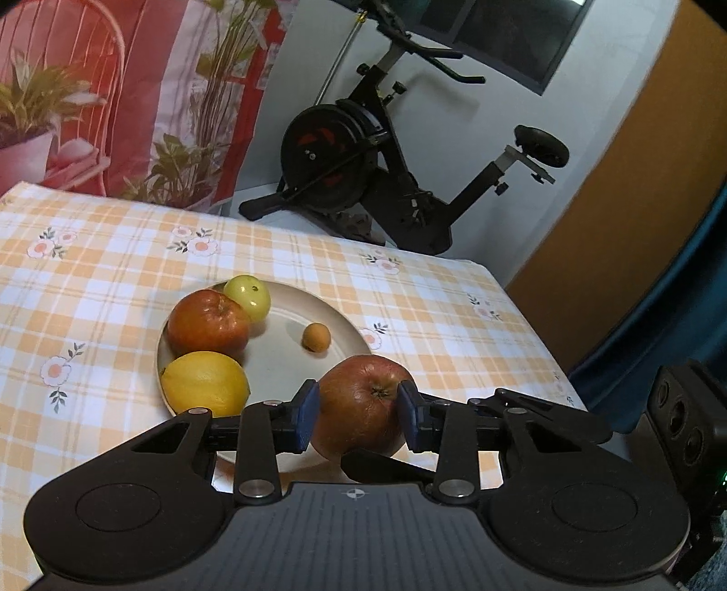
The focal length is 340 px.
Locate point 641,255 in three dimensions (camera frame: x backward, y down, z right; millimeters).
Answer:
(-618, -132, 716)

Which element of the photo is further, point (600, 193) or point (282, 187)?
point (282, 187)

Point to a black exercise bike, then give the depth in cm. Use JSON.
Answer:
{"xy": [364, 168], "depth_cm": 124.1}

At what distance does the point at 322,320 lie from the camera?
34.8cm

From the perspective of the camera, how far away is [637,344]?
685mm

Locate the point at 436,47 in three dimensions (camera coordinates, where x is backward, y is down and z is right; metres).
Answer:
(-1.117, -1.130, 0.350)

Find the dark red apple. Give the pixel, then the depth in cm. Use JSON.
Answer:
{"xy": [361, 407], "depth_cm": 15.6}

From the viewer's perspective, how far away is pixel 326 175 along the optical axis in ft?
4.39

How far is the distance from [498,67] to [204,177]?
1.26 meters

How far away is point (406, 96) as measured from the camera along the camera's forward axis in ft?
4.25

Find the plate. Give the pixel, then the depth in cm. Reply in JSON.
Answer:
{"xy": [346, 325], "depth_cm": 34.3}

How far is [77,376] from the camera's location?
8.04 inches

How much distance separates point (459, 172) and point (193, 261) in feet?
4.16

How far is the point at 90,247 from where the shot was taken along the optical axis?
0.975 feet

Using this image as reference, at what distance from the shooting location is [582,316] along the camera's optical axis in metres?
0.77

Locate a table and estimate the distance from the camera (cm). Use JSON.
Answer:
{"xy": [114, 273], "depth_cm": 29.2}

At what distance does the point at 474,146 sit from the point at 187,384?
1411 mm

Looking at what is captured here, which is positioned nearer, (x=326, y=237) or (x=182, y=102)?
(x=326, y=237)

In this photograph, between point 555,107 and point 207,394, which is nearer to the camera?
point 207,394

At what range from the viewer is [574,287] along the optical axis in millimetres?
757

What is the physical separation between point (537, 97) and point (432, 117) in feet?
1.55
